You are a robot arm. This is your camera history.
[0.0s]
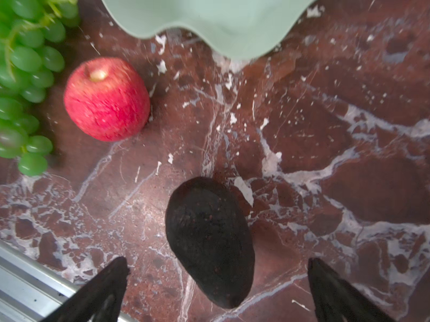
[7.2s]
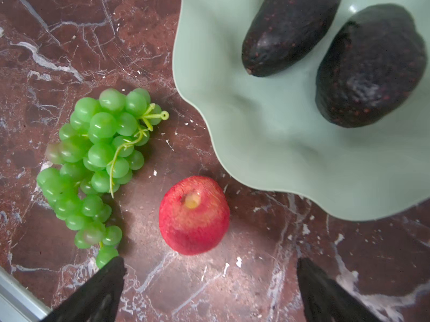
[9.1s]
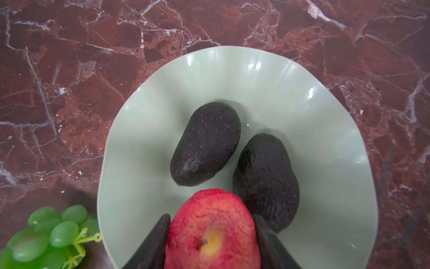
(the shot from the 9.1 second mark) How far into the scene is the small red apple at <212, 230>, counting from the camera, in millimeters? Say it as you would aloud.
Seventy-nine millimetres
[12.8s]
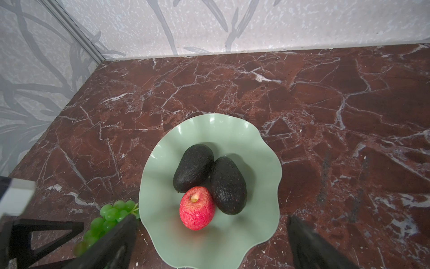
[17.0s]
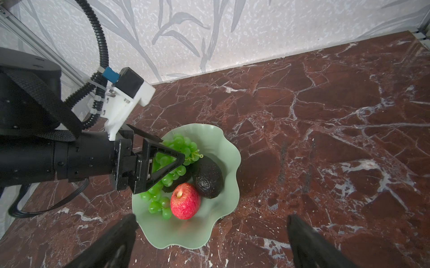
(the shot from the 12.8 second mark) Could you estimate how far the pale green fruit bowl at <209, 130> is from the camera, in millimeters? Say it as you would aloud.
Two hundred ninety-nine millimetres
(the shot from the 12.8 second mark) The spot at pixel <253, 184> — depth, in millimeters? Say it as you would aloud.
Two hundred fifty-four millimetres
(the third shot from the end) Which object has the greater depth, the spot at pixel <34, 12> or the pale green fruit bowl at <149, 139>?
The spot at pixel <34, 12>
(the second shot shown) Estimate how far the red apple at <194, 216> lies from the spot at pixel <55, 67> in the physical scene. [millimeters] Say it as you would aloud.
Two hundred fifty millimetres
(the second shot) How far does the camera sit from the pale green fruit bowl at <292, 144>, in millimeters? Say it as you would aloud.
One hundred sixty-five millimetres
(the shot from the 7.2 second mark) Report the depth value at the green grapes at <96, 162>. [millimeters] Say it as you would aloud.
One hundred thirty-nine millimetres
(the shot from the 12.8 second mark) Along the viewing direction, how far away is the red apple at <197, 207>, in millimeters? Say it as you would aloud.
Two hundred twenty-five millimetres
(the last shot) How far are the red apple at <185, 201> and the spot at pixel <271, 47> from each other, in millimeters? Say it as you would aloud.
Four hundred ninety-five millimetres
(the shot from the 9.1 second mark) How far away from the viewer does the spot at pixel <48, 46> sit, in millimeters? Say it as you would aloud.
Two hundred nineteen millimetres
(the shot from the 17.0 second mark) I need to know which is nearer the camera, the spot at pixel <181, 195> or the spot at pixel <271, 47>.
The spot at pixel <181, 195>
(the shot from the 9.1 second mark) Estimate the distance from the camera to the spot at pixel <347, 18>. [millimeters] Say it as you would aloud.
Two hundred forty-four millimetres
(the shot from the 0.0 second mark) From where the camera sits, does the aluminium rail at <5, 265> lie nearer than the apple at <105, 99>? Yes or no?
No
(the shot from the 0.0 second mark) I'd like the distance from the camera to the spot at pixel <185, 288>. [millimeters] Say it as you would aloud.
One hundred sixty-nine millimetres
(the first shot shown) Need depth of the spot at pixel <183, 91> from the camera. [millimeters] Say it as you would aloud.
One hundred seventy-one millimetres
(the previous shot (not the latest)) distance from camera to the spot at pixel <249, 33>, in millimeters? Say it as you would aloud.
Four hundred forty-nine millimetres
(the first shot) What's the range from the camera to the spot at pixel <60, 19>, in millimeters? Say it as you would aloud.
One hundred sixty-two millimetres
